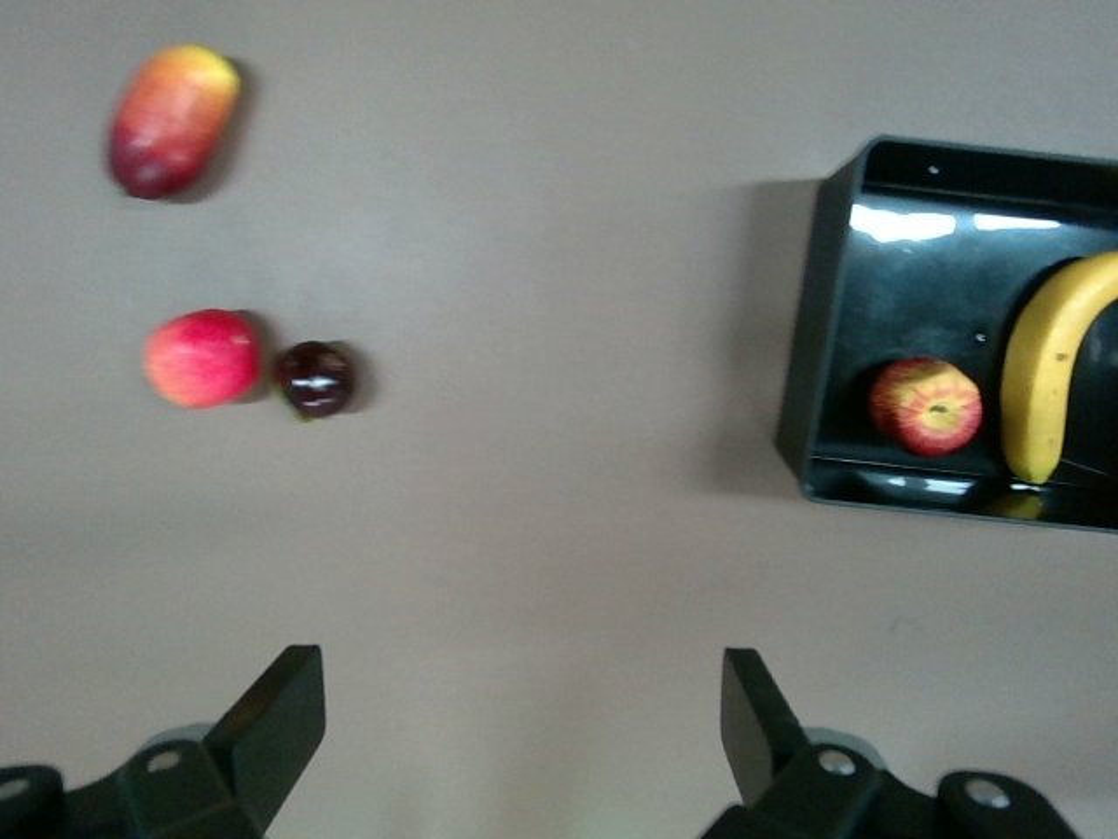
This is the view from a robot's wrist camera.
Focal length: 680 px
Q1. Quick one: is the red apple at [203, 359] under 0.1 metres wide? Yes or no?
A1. yes

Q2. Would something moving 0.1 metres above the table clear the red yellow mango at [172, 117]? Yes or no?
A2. yes

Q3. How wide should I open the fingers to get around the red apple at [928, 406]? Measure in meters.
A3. Something like 0.080 metres.

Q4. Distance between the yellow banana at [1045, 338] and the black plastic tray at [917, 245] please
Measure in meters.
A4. 0.115 metres

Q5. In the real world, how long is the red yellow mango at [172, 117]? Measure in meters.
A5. Around 0.119 metres, longest side.

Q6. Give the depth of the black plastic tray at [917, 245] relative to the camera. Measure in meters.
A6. Maybe 0.530 metres.

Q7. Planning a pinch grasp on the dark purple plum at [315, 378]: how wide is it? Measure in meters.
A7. I'd say 0.058 metres.

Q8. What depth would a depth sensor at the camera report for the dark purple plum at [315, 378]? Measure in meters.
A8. 0.511 metres, roughly.

